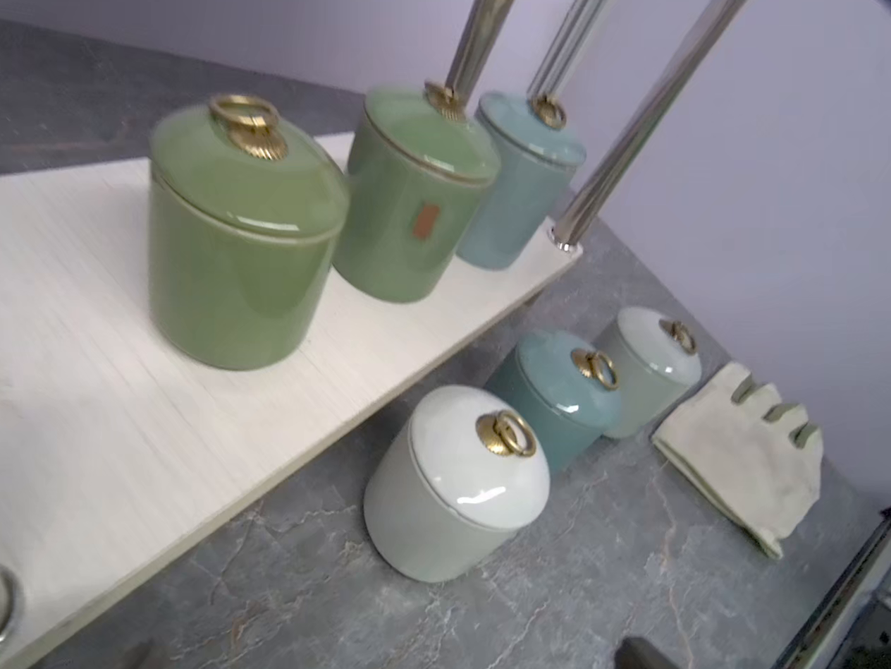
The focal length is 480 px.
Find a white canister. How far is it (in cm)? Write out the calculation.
Pixel: (459, 483)
Edge pixels: (399, 434), (505, 541)
Apparent size = sqrt((505 - 399)^2 + (541 - 434)^2) = 151 px
Physical size ≈ 6.5 cm
Distance = focal length * physical size / apparent size = 480 * 6.5 / 151 = 20.7 cm
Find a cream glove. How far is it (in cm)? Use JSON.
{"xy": [741, 442], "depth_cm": 46.2}
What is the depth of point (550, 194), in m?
0.321
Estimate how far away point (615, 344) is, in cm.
35.5
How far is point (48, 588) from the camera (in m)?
0.144
